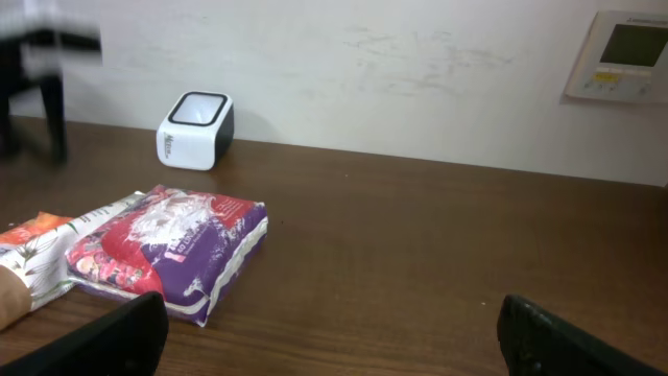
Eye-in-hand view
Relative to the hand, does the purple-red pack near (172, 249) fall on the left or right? left
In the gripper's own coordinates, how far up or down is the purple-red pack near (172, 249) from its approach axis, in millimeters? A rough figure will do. It's 88 mm down in the gripper's frame.
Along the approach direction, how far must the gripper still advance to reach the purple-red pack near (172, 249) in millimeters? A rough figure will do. The purple-red pack near (172, 249): 155 mm.
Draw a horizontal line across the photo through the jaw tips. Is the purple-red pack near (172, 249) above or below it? The purple-red pack near (172, 249) appears above the jaw tips in the photo.
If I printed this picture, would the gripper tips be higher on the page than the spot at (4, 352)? Yes.
